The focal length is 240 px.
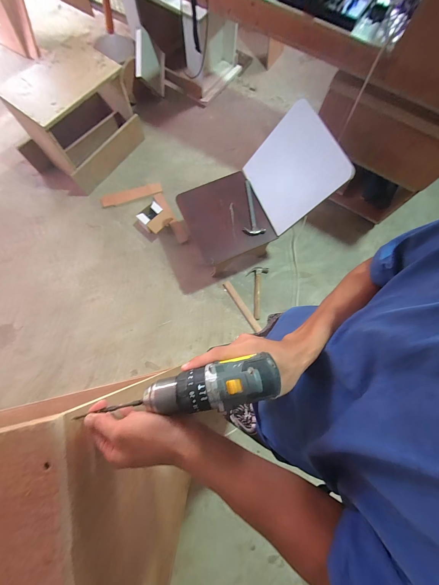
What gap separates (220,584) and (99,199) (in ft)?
7.485

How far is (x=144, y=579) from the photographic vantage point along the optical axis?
0.410m

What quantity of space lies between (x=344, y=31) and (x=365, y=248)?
3.686 feet

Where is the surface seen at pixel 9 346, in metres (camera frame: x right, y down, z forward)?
(-1.251, 0.323, 1.412)

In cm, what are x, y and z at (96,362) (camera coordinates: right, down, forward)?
(-69.8, 39.6, 134.2)

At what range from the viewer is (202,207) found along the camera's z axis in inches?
48.44

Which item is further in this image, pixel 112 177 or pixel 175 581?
pixel 112 177

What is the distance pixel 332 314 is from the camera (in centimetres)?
37.1

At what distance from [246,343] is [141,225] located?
141.4cm

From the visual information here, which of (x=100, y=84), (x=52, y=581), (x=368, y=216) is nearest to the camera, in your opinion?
(x=52, y=581)

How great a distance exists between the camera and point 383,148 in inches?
46.05

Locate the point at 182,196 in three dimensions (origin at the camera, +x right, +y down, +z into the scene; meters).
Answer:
(-0.194, -0.503, 1.239)

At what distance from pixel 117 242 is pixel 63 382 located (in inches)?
34.58

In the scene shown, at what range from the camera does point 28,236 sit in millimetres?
1551

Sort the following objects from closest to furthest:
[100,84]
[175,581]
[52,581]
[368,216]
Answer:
[52,581] < [175,581] < [100,84] < [368,216]

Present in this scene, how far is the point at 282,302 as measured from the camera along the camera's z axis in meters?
1.447

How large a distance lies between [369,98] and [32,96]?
170.9 centimetres

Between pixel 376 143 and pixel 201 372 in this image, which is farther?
pixel 376 143

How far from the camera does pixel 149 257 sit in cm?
154.0

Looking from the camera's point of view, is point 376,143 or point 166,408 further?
point 376,143

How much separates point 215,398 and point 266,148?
125.5 centimetres

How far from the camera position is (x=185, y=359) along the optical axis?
1.329m

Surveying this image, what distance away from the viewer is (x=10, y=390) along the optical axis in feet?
4.313
